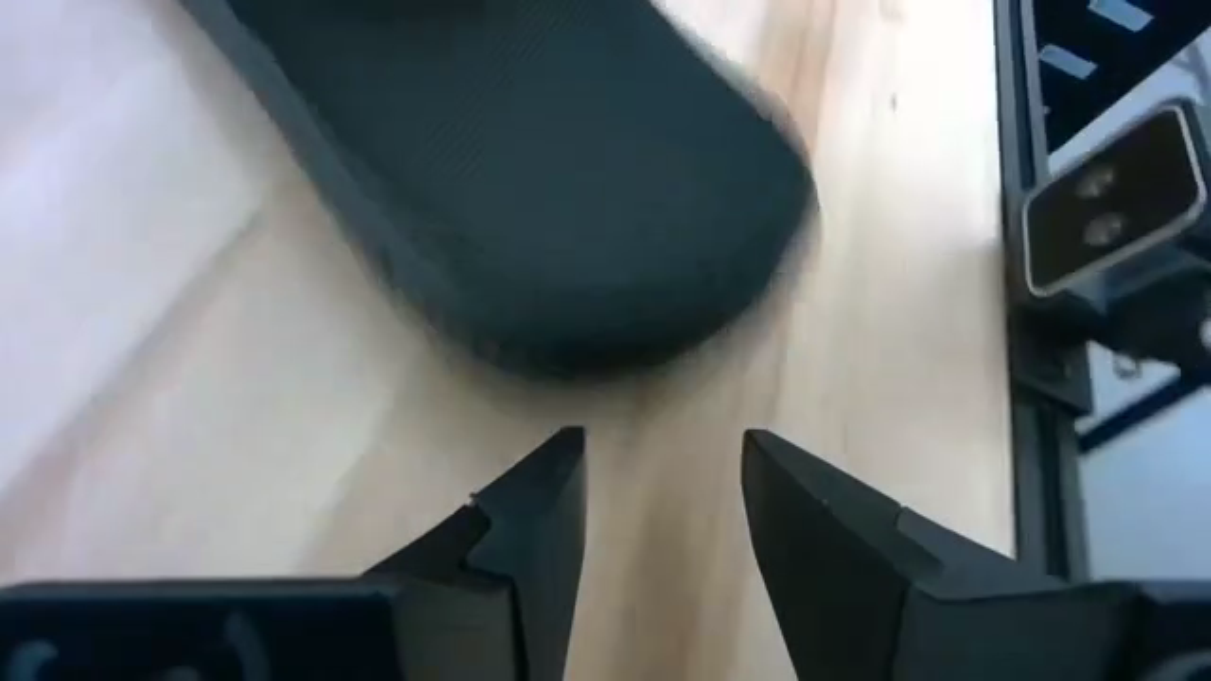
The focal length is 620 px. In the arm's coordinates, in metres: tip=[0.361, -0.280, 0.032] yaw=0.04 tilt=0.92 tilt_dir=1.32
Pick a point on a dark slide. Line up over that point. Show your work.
Dark slide: pixel (564, 188)
Where the gripper would land: (624, 486)
Gap right in the picture ≈ -0.023 m
Gap up in the picture ≈ 0.046 m
Picture right, in the arm's axes = (cos(yaw), sin(yaw)) = (cos(0.04), sin(0.04)) = (0.999, 0.040)
Picture up, in the arm's axes = (-sin(yaw), cos(yaw)) = (-0.040, 0.999)
Move = gap right × picture right + gap up × picture up = -0.023 × (0.999, 0.040) + 0.046 × (-0.040, 0.999) = (-0.025, 0.045) m
Goal = tip + move = (0.361, -0.280) + (-0.025, 0.045) = (0.336, -0.235) m
Length of the move = √((-0.025)² + 0.045²) = 0.051 m
Lined up before the move (within 0.02 m)? 0.051 ≥ 0.02, so no
